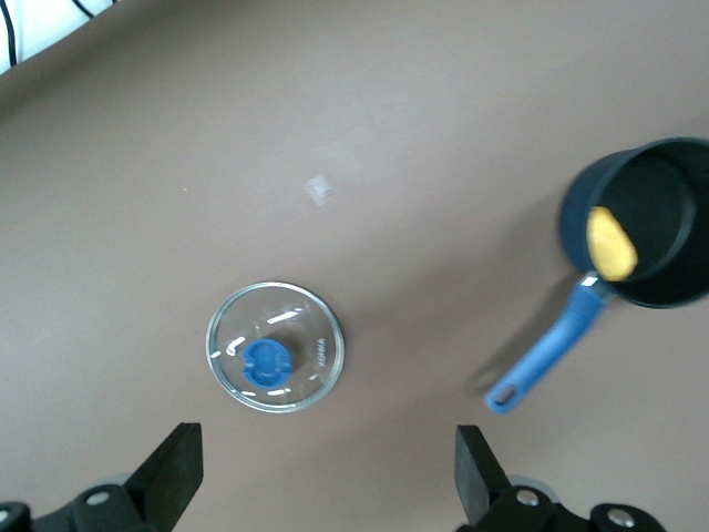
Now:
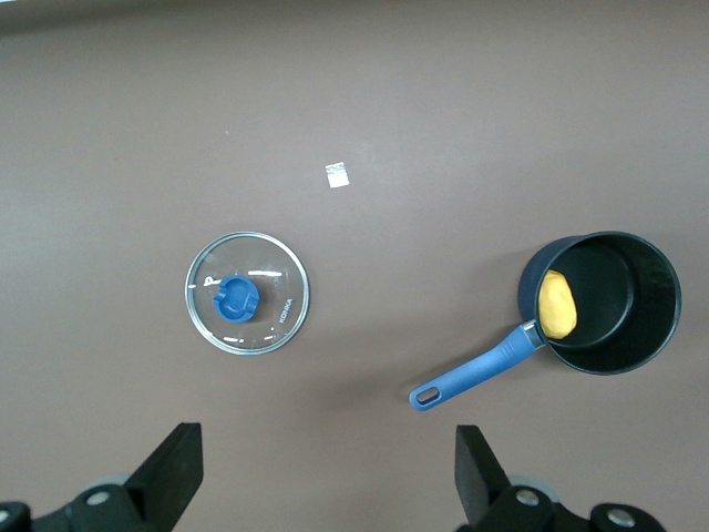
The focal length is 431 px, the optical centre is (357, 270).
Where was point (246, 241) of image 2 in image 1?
[252, 295]
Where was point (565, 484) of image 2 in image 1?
[675, 418]
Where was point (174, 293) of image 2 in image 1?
[201, 374]
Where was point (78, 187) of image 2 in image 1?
[59, 305]
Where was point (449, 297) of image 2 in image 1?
[486, 274]
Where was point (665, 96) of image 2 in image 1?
out of view
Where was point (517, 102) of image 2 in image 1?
[488, 31]
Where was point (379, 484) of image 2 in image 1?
hidden
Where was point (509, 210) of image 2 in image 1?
[519, 156]
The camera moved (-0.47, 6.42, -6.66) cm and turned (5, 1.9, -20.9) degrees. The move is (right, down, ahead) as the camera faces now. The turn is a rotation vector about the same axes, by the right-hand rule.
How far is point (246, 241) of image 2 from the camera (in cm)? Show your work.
Same point in image 1: (252, 295)
Lens distortion: small
Corrected for the turn = (252, 295) rotated by (-5, -1.9, 20.9) degrees = (228, 290)
Parallax in y = 290 - 241 = 49 px
Pixels from centre = 290 - 270 = 20 px
Depth = (focal length * move down - pixels from centre * move ahead) / parallax = (431 * 6.42 - 20 * (-6.66)) / 49 = (2767.02 - (-133.2)) / 49 = 2900.22 / 49 = 59.2 cm
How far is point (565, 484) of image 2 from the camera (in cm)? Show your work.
Same point in image 1: (675, 418)
Lens distortion: small
Corrected for the turn = (675, 418) rotated by (-5, -1.9, 20.9) degrees = (586, 562)
Parallax in y = 562 - 484 = 78 px
Pixels from centre = 562 - 270 = 292 px
Depth = (focal length * move down - pixels from centre * move ahead) / parallax = (431 * 6.42 - 292 * (-6.66)) / 78 = (2767.02 - (-1944.72)) / 78 = 4711.74 / 78 = 60.4 cm
